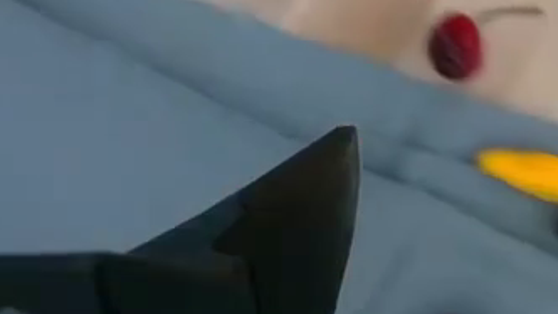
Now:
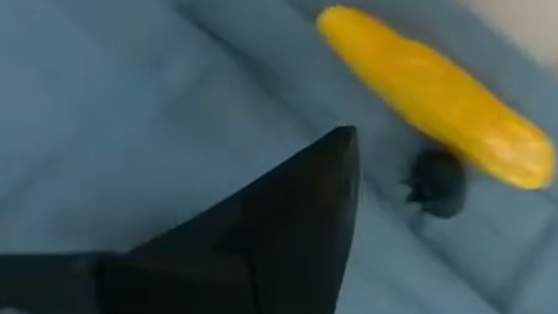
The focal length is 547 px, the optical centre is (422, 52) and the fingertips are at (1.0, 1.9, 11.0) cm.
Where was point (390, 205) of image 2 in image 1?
[553, 253]
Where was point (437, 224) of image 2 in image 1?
out of view
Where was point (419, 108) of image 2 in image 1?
[556, 191]
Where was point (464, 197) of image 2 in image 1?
out of view
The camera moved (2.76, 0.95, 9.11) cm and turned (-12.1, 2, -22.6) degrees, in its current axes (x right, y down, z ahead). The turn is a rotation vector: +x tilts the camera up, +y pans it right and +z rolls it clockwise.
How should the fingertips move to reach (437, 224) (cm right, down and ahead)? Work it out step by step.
Same point in image 1: out of view, so can't triangulate
Depth: about 12.8 cm
Right of the camera = (x - centre x) * depth / focal length = (437 - 422) * 12.8 / 547 = 0.4 cm
Down from the camera = (y - centre y) * depth / focal length = (224 - 52) * 12.8 / 547 = 4.0 cm
Offset = (right, down, depth) - fingertips = (0.4, 4.0, 12.8) - (1.0, 1.9, 11.0) = (-0.6, 2.1, 1.8) cm
Between the fingers? no
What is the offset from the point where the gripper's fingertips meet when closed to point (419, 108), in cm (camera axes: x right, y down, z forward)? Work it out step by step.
Same point in image 1: (556, 191)
Lens distortion: small
Without the rotation = (556, 191) rotated by (12.1, -2, 22.6) degrees = (493, 110)
Disparity in x = 493 - 419 = 74 px
Pixels from centre = 493 - 422 = 71 px
Depth = (focal length * move right - pixels from centre * move ahead) / disparity = (547 * 2.76 - 71 * 9.11) / 74 = (1509.72 - 646.81) / 74 = 862.91 / 74 = 11.7 cm
Right of the camera = (x - centre x) * depth / focal length = (419 - 422) * 11.7 / 547 = -0.1 cm
Down from the camera = (y - centre y) * depth / focal length = (108 - 52) * 11.7 / 547 = 1.2 cm
Offset = (right, down, depth) - fingertips = (-0.1, 1.2, 11.7) - (1.0, 1.9, 11.0) = (-1.1, -0.7, 0.7) cm
Between the fingers? maybe
